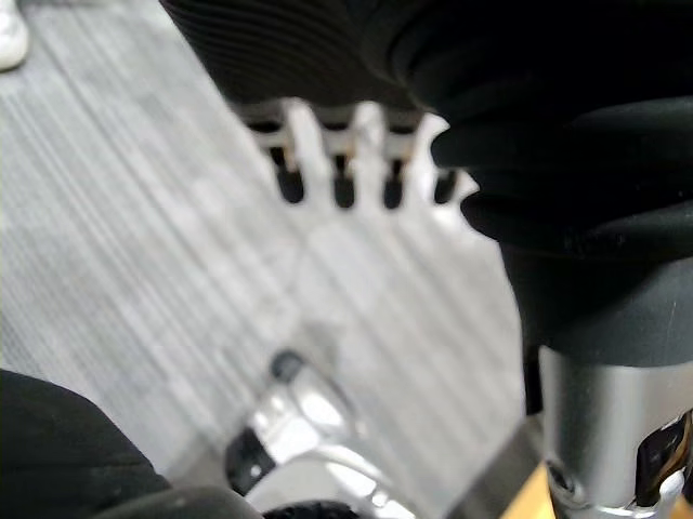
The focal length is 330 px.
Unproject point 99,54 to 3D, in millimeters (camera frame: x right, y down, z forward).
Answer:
(-461, -383, 573)

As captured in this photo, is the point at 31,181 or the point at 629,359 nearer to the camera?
the point at 629,359

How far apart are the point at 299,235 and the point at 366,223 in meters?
0.141

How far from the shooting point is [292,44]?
0.234 feet

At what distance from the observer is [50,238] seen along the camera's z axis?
48.5 cm

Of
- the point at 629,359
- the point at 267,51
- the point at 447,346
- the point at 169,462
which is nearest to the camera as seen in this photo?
the point at 629,359

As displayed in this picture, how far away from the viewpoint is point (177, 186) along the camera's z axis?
56.5 cm

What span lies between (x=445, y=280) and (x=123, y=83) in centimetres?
71.0

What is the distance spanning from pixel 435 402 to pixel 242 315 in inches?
15.60

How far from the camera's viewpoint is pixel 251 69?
3.16 inches

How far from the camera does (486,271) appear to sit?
2.410 feet

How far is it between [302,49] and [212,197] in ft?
1.868

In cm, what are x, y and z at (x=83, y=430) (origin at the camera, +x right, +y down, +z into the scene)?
(-7.2, 4.2, 8.4)

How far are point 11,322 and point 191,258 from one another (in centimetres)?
24.4

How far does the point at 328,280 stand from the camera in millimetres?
612

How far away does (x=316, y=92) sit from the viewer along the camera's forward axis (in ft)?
0.293

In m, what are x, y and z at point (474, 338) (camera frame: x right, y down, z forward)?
(0.247, 0.147, 0.683)

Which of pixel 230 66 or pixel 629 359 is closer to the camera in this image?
pixel 629 359

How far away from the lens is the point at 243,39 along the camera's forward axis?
0.070 m

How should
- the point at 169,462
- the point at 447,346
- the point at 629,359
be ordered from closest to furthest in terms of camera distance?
the point at 629,359 → the point at 169,462 → the point at 447,346

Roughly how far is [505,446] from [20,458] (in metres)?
0.757

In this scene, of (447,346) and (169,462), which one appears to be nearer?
(169,462)

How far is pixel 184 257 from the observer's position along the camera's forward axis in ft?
1.781
